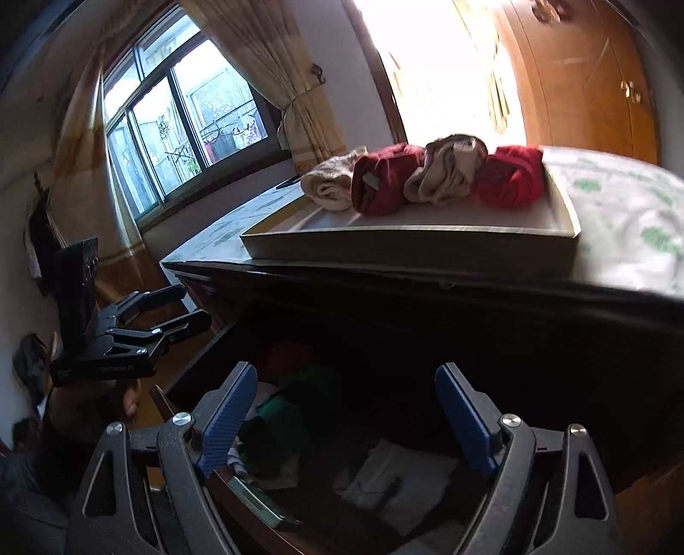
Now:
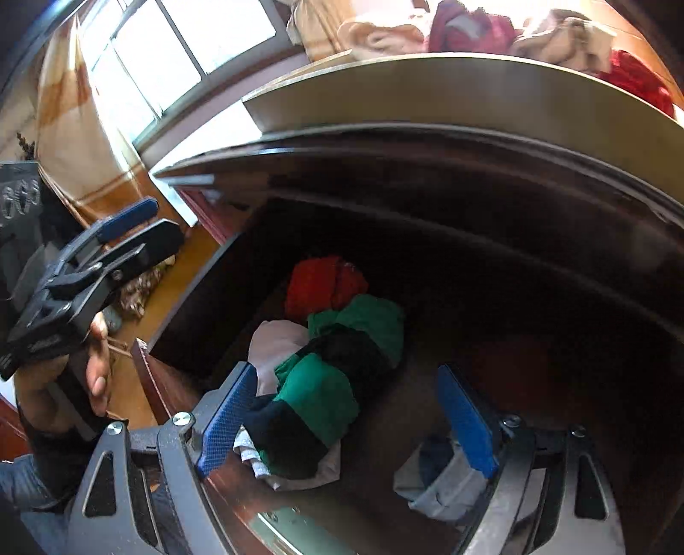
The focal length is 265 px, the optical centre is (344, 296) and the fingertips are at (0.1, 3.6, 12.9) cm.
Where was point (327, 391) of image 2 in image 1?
[289, 417]
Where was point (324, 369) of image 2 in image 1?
[287, 403]
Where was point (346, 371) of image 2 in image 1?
[301, 407]
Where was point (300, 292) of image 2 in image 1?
[275, 363]
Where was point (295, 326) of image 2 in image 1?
[270, 386]
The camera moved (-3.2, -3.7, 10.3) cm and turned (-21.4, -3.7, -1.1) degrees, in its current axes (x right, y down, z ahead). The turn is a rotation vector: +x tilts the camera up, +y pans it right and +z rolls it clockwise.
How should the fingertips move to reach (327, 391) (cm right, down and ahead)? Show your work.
Match in image 1: (289, 417)
Lens distortion: too large to triangulate
Estimated depth ~ 17.0 cm
Right of the camera ~ -1.1 cm
Down from the camera ~ 6.4 cm
From the fingertips = (right, down, depth) - fingertips = (-1.1, 6.4, 17.0) - (0.1, 3.6, 12.9) = (-1.2, 2.8, 4.1) cm
Would closing now pinch that exact spot? no
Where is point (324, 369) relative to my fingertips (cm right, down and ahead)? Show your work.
Match in image 1: (287, 403)
Lens distortion: too large to triangulate
Estimated depth ~ 17.5 cm
Right of the camera ~ -1.4 cm
Down from the camera ~ 5.0 cm
From the fingertips = (right, down, depth) - fingertips = (-1.4, 5.0, 17.5) - (0.1, 3.6, 12.9) = (-1.5, 1.4, 4.6) cm
Would closing now pinch that exact spot? no
